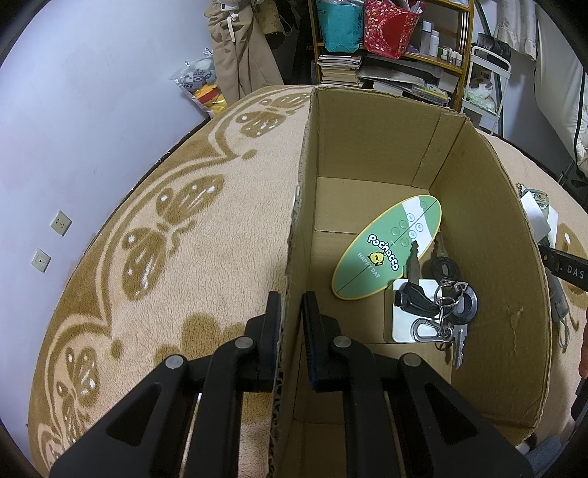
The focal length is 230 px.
the spot at [237, 332] distance from viewpoint (inches): 7.0
estimated 3D distance, the box @ [478, 206] to the spot at [191, 319] (inches): 10.6
the spot at [247, 170] observed depth (inches): 11.2
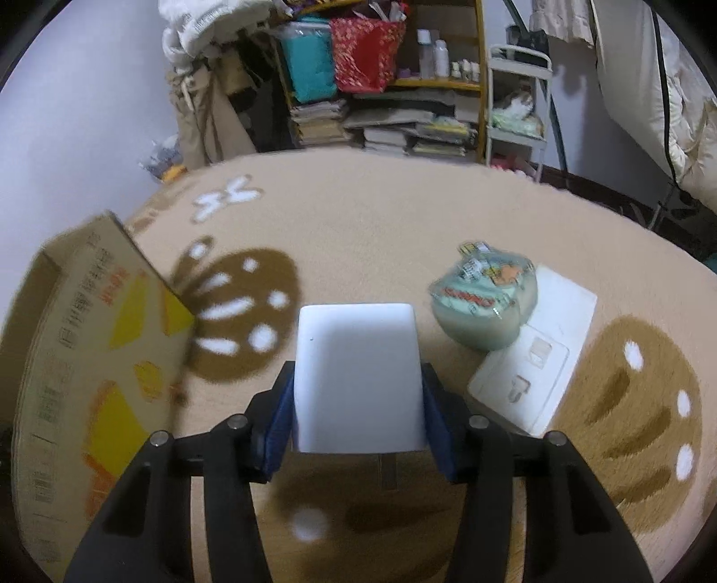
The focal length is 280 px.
the green pouch @ [486, 301] distance from viewpoint (inches): 4.9
estimated 3D distance, the white rectangular block @ [359, 377] to the spot at [217, 314] (inches): 5.2
the white rectangular block @ [359, 377] observed depth (inches): 4.0
